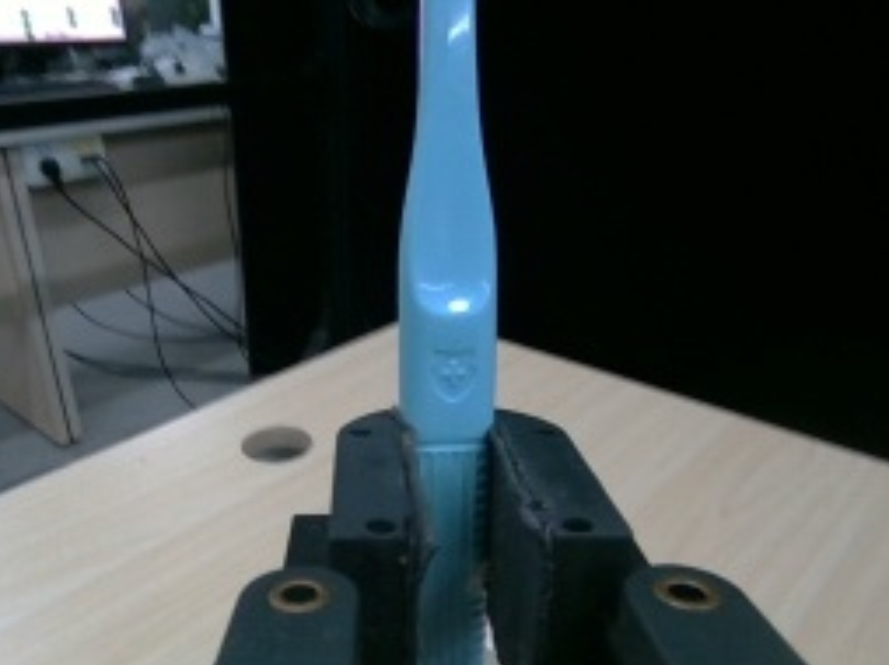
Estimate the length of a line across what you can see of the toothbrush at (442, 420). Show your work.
Physical span ~ 1.1 cm
Opposite edges: (407, 420), (491, 420)
Span in pixels = 491 - 407 = 84 px
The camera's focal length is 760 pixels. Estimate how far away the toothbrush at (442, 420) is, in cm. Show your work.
Depth = focal length * physical span / span in pixels = 760 * 1.1 / 84 = 10.0 cm
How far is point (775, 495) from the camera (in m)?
0.466
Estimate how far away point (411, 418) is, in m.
0.099
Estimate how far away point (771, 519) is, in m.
0.445
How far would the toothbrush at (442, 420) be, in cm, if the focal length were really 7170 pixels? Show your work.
Depth = focal length * physical span / span in pixels = 7170 * 1.1 / 84 = 93.9 cm
